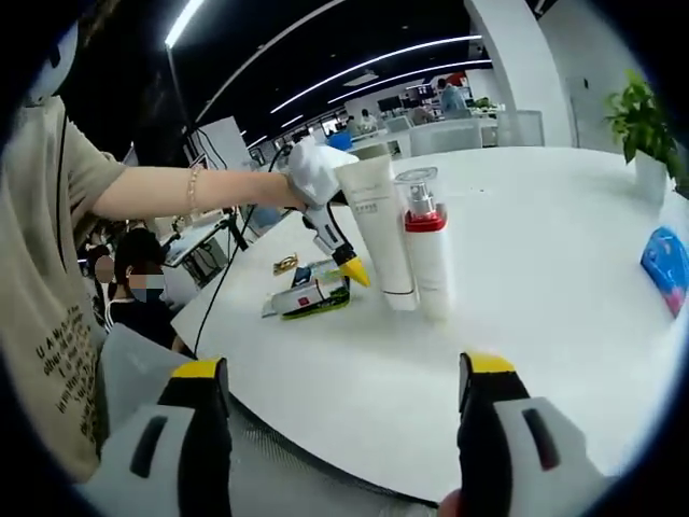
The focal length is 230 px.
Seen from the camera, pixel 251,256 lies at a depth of 25.9 inches.
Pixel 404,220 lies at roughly 8.0 inches from the camera.
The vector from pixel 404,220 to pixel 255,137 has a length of 238.8 inches.
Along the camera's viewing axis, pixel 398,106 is 156.8 inches out.
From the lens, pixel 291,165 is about 9.3 inches away.
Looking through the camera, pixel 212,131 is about 136.8 inches away.
